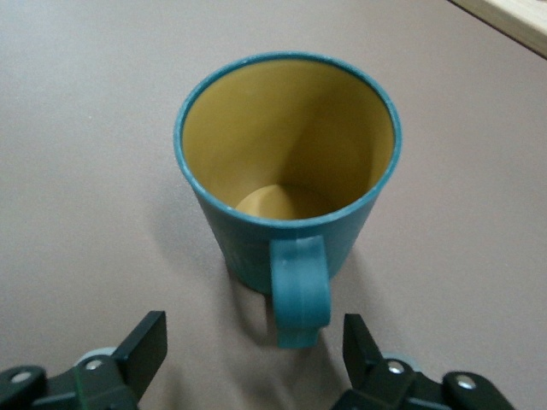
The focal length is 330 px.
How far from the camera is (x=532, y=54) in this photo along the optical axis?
0.283m

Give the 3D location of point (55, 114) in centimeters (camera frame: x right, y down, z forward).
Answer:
(-17.3, -7.4, 25.8)

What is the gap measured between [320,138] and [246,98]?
0.045 m

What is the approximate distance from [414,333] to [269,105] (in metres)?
0.137

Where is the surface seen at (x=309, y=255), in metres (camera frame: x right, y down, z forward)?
(0.010, 0.015, 0.103)

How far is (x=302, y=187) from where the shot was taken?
21.6 cm

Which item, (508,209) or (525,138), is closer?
(508,209)

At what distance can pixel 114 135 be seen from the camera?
0.245 m

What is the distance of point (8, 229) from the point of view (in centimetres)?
20.6

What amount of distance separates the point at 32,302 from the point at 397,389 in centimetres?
19.2

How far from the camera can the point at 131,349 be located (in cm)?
11.8

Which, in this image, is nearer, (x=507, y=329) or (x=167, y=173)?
(x=507, y=329)

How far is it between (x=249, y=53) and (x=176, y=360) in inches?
9.82

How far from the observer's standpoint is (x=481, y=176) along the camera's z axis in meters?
0.221

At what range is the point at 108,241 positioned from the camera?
7.91 inches

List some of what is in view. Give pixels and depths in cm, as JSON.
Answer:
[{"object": "handle", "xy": [299, 291], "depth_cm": 10.0}]

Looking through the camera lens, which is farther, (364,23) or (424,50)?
(364,23)

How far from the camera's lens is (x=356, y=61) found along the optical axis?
11.15 inches
